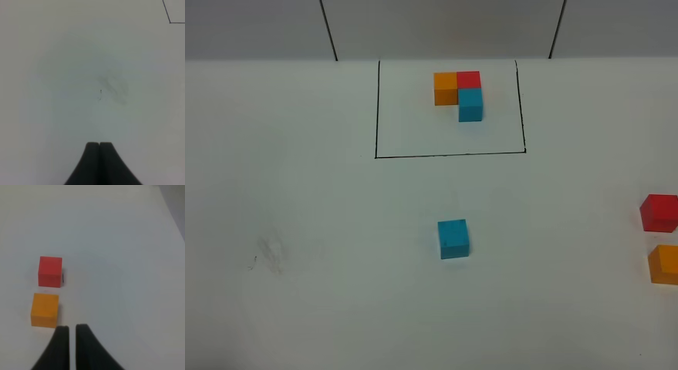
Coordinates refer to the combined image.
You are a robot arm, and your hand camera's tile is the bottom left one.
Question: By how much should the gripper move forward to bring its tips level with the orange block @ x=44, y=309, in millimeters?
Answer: 216 mm

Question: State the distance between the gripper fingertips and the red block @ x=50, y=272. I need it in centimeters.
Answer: 28.7 cm

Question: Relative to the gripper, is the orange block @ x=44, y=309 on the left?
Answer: Yes

